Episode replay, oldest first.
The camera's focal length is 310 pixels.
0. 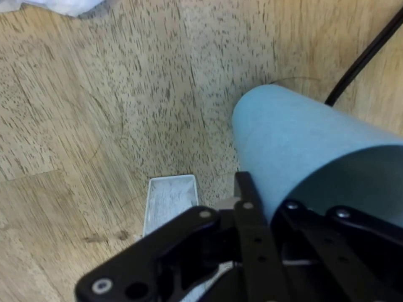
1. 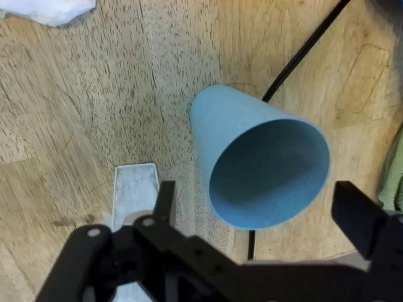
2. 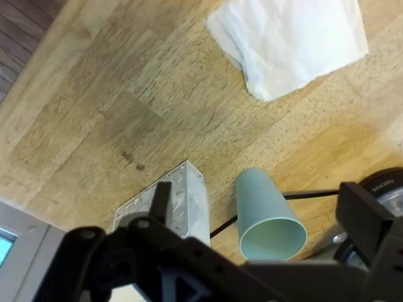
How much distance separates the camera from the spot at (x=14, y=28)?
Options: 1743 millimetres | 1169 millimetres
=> 1169 millimetres
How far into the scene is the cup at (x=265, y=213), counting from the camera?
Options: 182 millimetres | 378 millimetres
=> 378 millimetres
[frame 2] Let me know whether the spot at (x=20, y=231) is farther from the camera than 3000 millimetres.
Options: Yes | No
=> No
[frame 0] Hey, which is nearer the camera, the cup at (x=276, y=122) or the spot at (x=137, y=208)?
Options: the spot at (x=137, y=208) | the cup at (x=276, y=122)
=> the cup at (x=276, y=122)
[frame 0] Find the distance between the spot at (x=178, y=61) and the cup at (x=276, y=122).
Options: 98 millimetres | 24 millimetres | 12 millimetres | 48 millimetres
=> 98 millimetres
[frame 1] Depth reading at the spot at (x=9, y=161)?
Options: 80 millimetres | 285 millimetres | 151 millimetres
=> 285 millimetres
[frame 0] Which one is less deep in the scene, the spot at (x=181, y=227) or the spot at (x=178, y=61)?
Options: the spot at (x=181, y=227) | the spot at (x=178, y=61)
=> the spot at (x=181, y=227)
